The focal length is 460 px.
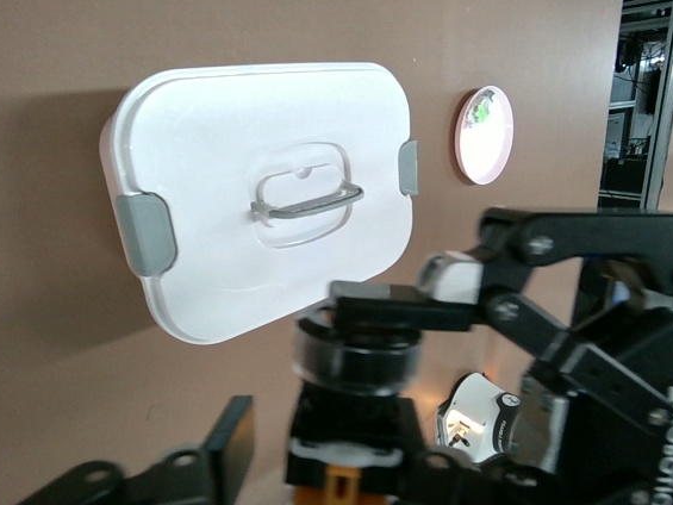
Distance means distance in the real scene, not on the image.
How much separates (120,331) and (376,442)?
468 mm

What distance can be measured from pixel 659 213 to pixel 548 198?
1091 mm

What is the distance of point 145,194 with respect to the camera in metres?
0.356

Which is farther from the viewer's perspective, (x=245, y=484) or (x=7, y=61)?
(x=245, y=484)

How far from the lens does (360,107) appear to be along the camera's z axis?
479mm

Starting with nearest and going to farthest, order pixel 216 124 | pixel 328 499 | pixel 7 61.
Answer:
pixel 328 499
pixel 216 124
pixel 7 61

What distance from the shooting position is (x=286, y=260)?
1.498 feet

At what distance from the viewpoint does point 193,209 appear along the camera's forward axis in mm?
384

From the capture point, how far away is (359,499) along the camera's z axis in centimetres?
12.3

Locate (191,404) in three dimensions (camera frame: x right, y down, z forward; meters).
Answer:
(-0.187, 0.196, 0.595)

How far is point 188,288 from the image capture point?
39.4cm

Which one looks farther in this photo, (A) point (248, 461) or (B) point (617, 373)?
(A) point (248, 461)

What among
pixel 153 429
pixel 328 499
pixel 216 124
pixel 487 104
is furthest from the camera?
pixel 487 104

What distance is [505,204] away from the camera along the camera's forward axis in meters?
1.009

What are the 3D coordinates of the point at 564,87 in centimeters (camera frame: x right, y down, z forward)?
(53.7, -39.0, 107.6)

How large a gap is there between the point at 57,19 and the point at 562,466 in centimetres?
51.4

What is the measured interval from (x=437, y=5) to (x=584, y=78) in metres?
0.603

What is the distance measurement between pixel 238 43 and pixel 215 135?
21.5cm

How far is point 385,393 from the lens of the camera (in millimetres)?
133

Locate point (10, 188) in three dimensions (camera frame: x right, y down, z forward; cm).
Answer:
(-29.8, -5.8, 42.8)

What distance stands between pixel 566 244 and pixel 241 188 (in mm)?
313

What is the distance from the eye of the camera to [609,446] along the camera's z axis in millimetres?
141
